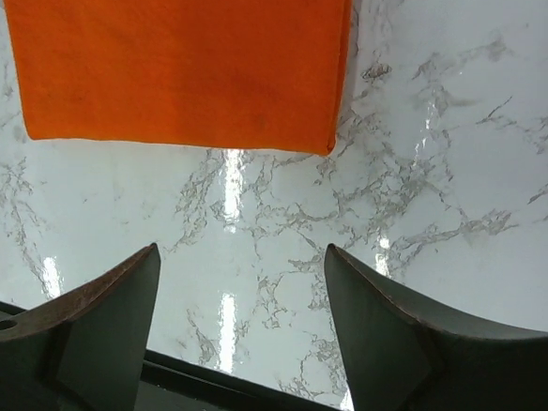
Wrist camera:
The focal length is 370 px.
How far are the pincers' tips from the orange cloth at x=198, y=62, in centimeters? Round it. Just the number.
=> 10
